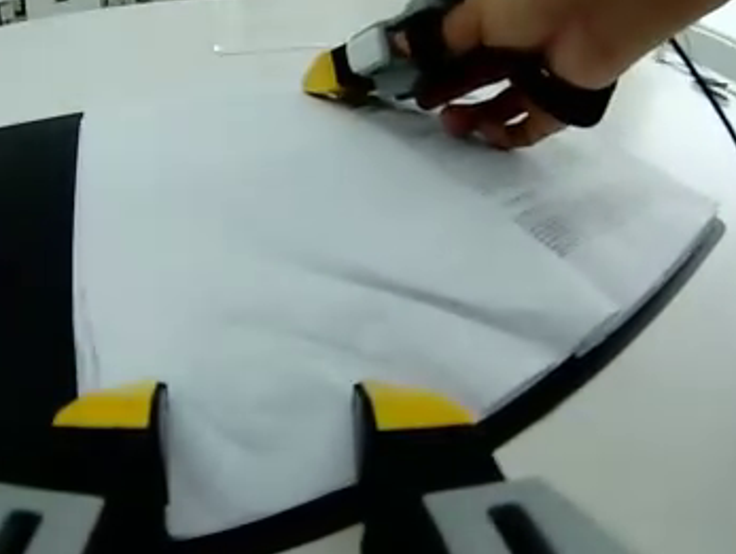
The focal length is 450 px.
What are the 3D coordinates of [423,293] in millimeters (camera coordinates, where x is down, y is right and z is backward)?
(7, 20, -165)

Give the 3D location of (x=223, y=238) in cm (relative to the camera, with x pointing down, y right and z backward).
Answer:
(-1.5, -6.0, -17.8)

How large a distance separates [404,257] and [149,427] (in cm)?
11.8

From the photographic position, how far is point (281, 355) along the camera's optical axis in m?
0.138

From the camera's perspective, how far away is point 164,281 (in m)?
0.155

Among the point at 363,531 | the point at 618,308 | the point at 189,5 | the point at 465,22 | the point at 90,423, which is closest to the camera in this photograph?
the point at 90,423

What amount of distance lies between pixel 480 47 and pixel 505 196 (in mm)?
84

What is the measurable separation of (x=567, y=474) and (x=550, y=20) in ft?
0.612

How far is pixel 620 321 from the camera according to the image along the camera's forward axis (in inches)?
6.60

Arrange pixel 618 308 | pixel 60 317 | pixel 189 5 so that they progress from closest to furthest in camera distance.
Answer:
pixel 60 317
pixel 618 308
pixel 189 5

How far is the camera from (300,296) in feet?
0.521

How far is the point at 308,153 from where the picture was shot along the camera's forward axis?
24.1 centimetres

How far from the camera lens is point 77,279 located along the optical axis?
14.8 cm

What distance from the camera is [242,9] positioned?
0.690 meters

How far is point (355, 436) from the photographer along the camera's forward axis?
0.115 meters

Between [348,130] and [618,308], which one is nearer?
[618,308]

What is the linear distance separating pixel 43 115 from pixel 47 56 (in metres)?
0.250

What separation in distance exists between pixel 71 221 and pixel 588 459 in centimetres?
23.3

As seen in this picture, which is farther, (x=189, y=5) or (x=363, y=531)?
(x=189, y=5)

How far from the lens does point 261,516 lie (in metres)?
0.100

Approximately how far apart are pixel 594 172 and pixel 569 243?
95 mm

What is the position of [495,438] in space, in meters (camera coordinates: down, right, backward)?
(0.051, 0.042, -0.131)

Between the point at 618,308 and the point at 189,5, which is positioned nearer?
the point at 618,308
